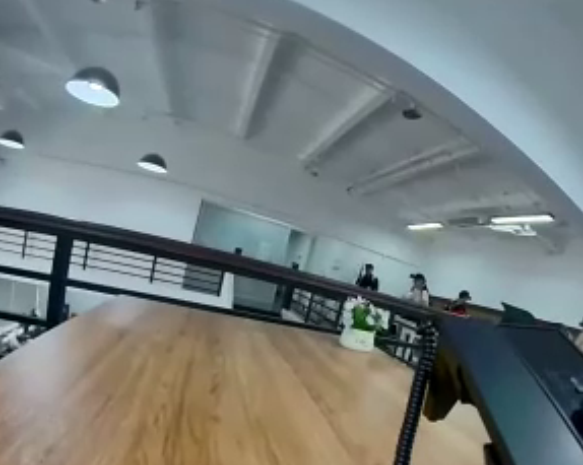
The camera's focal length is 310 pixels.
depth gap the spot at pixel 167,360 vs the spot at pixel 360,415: 8.1 cm.
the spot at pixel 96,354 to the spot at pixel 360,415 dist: 50.5 cm.
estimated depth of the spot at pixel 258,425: 38.3 cm.
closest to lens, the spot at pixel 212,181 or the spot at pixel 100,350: The spot at pixel 100,350.
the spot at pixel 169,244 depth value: 122.6 cm.
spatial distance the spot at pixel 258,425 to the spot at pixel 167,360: 26.5 cm.
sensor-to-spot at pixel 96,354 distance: 50.5 cm.
